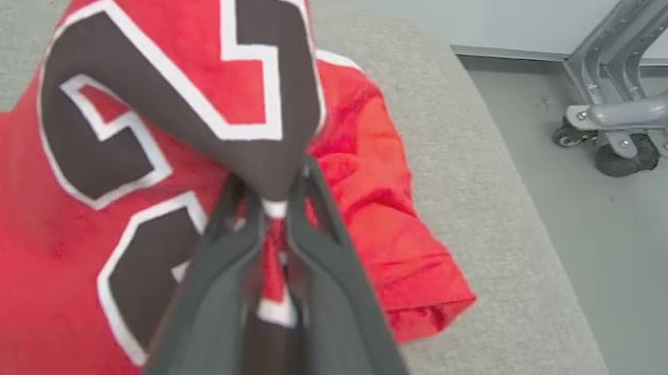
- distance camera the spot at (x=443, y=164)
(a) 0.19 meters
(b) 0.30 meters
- b
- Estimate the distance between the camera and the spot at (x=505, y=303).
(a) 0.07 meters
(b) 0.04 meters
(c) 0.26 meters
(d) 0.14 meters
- c
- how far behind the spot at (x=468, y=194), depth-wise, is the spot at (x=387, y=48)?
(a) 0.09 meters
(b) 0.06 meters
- b
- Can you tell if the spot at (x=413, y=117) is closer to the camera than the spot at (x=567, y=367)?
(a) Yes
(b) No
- b
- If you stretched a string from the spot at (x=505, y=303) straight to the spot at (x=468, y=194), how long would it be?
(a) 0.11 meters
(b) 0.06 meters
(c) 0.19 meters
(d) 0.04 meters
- b
